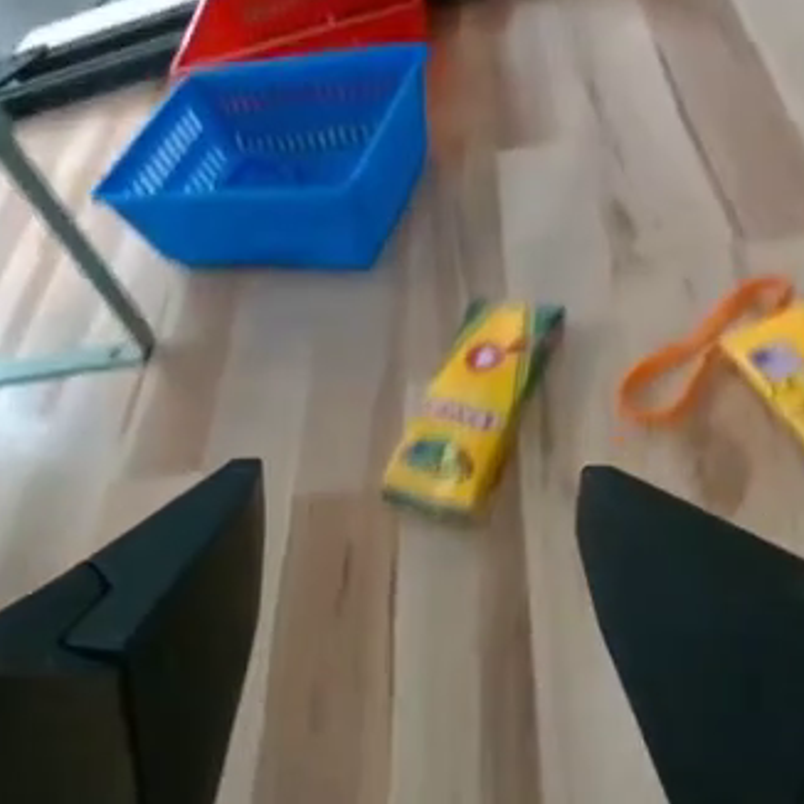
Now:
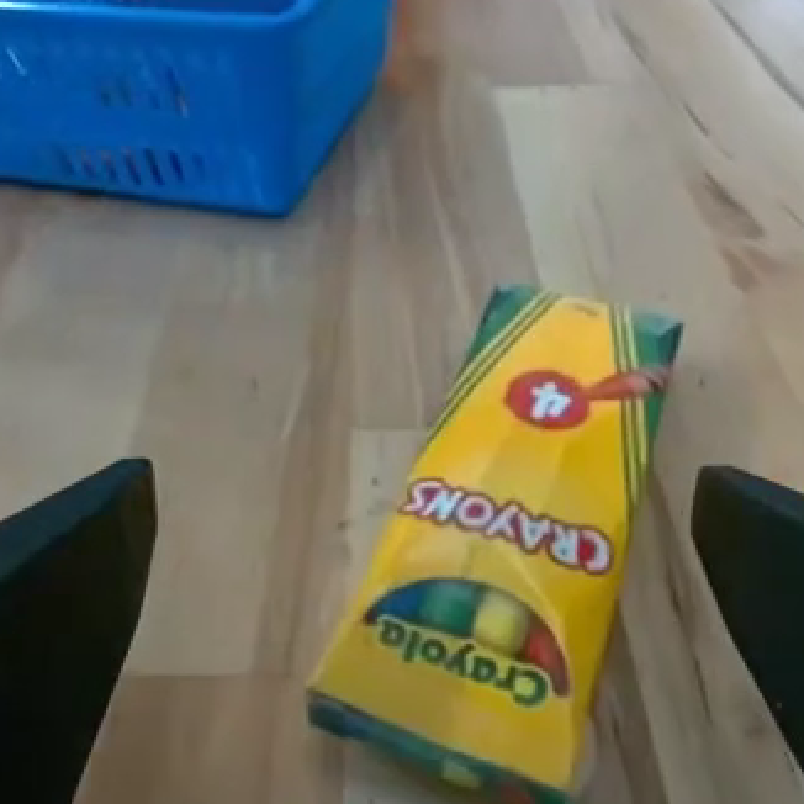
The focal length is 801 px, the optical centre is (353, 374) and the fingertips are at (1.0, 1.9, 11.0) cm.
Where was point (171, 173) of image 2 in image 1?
[313, 255]
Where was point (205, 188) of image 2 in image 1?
[325, 259]
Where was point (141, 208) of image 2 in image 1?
[294, 269]
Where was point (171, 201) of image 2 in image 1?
[309, 264]
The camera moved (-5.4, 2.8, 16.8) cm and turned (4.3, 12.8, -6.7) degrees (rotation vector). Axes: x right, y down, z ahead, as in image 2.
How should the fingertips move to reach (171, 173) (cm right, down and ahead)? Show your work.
Match in image 1: (313, 255)
Lens distortion: small
With the camera's turn undone = (313, 255) rotated by (-4.3, -12.8, 6.7) degrees = (141, 298)
Shift in y = 298 - 173 = 125 px
Pixels from centre = 298 - 374 = -76 px
Depth = (focal length * move down - pixels from centre * move ahead) / shift = (801 * 2.8 - (-76) * 16.8) / 125 = (2242.8 - (-1276.8)) / 125 = 3519.6 / 125 = 28.2 cm
Right of the camera = (x - centre x) * depth / focal length = (171 - 353) * 28.2 / 801 = -6.4 cm
Down from the camera = (y - centre y) * depth / focal length = (173 - 374) * 28.2 / 801 = -7.1 cm
Offset = (right, down, depth) - fingertips = (-6.4, -7.1, 28.2) - (1.0, 1.9, 11.0) = (-7.4, -9.0, 17.2) cm
Between the fingers? no
